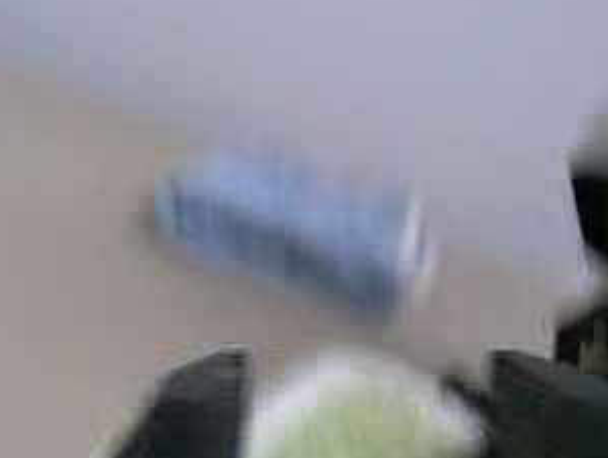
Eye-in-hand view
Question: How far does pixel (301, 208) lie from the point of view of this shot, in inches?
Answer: Depth: 18.1 inches.

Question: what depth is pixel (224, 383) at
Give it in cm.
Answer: Maybe 8.7 centimeters.

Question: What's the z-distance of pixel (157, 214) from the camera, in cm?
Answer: Maybe 45.3 centimeters.

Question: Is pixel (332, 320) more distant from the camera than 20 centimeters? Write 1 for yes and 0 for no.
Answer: 1

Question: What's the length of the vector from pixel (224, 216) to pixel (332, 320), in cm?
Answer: 8.7 centimeters or so.

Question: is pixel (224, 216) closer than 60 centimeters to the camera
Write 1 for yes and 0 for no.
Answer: 1

